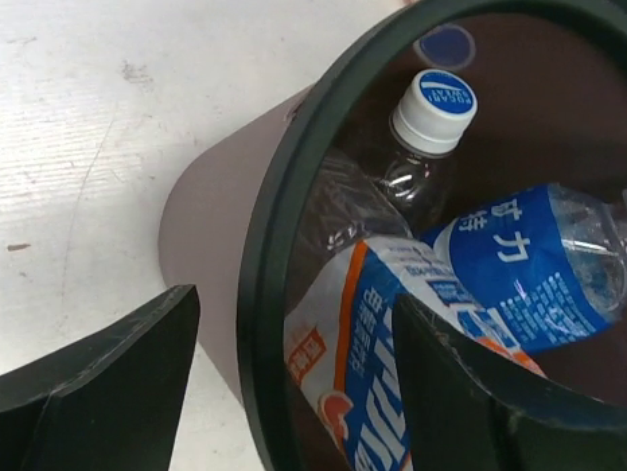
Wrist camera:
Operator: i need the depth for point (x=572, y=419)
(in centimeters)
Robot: 6.4 centimeters
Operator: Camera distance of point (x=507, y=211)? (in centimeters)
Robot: 20.9 centimeters
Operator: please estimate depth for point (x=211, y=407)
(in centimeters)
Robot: 37.5 centimeters
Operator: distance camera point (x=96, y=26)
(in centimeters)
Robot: 32.8 centimeters
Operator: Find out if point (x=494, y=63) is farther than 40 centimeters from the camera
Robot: no
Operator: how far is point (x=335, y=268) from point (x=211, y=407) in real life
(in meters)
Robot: 0.246 meters
